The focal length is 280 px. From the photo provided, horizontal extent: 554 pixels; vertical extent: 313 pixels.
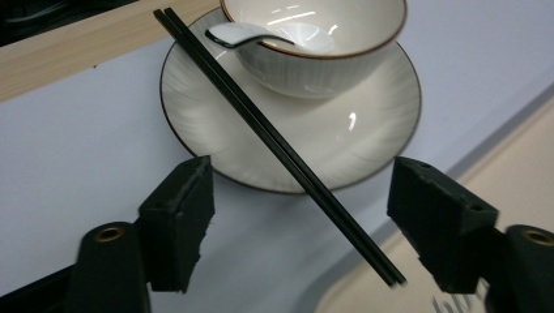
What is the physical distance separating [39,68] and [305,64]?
0.763 ft

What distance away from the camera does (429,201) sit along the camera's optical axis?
0.078 m

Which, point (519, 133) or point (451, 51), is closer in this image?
point (519, 133)

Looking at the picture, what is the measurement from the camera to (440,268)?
7.4 centimetres

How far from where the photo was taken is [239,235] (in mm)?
175

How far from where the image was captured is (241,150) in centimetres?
19.6

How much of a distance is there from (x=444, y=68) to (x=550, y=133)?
0.307 feet

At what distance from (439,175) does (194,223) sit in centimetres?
7.2

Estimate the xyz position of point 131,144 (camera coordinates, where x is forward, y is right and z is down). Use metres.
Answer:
(0.202, -0.103, -0.009)

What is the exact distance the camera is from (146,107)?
21.8cm

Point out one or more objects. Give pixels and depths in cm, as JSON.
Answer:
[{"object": "bowl", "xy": [322, 74], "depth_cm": 15.9}, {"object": "saucer", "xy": [366, 124], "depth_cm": 20.8}]

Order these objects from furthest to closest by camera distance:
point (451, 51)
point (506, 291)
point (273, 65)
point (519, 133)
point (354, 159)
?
1. point (451, 51)
2. point (519, 133)
3. point (354, 159)
4. point (273, 65)
5. point (506, 291)

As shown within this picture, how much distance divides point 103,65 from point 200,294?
20.1 cm

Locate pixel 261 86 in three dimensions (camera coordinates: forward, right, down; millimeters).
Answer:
(222, -11, -55)

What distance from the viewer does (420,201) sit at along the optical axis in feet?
0.268

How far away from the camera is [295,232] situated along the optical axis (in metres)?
0.177

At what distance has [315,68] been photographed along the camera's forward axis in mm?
154

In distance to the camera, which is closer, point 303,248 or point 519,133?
point 303,248
